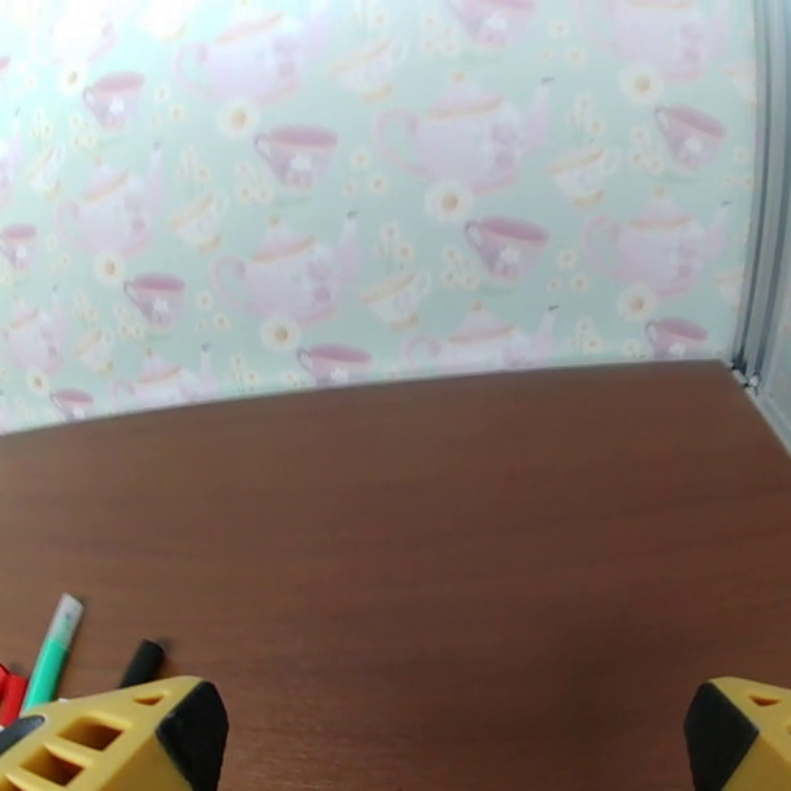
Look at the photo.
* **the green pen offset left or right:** 25 centimeters left.
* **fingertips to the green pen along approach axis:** 9 centimeters.
